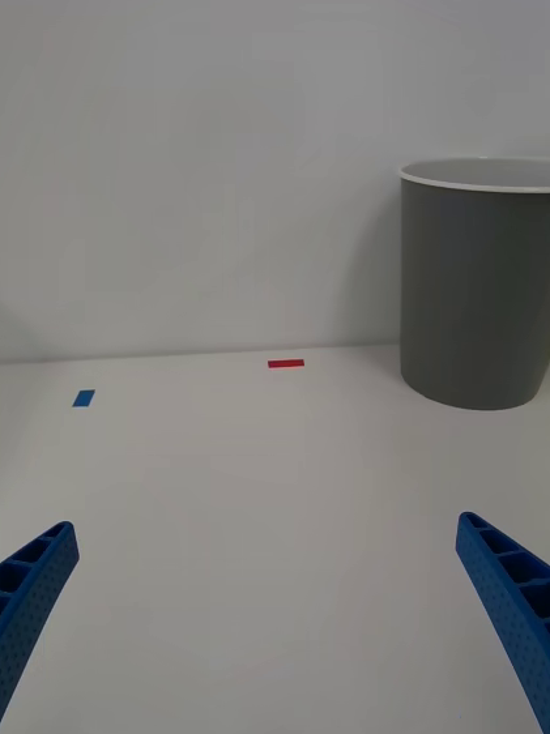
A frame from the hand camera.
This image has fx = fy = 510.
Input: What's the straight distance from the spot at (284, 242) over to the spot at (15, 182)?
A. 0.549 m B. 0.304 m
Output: B
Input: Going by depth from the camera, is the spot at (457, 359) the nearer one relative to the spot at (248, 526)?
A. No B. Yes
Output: A
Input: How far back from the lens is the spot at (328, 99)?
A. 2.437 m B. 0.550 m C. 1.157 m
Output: B
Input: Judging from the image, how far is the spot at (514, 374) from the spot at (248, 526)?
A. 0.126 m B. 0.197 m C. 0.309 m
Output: C
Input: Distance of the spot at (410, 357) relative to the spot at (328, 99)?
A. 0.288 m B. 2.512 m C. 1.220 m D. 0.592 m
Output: A
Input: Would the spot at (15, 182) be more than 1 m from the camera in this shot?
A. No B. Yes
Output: A
